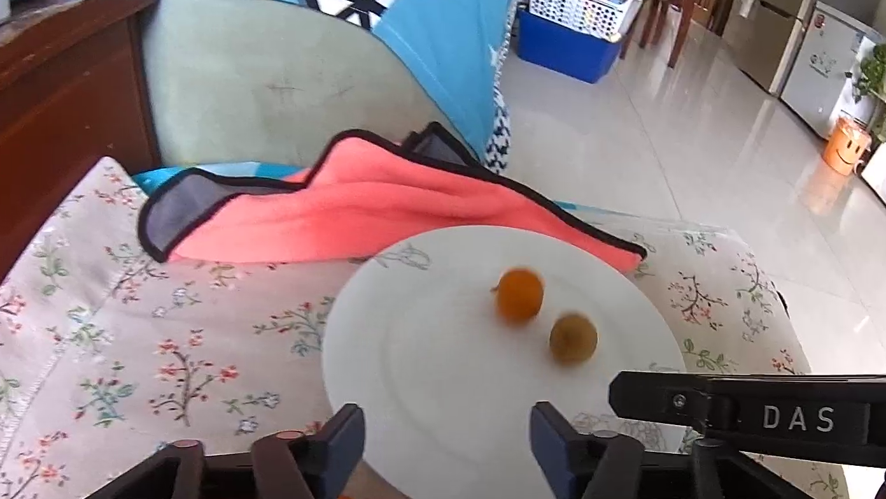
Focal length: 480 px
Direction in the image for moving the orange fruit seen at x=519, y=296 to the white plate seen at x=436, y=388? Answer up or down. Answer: down
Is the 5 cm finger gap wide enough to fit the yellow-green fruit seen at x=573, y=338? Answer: Yes
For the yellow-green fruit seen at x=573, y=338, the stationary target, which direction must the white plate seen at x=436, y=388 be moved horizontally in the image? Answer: right
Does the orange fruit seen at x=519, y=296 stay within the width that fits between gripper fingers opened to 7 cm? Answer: Yes
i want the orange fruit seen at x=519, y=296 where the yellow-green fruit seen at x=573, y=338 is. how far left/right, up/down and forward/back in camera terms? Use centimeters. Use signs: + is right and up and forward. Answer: +2.9, -2.4, -1.5
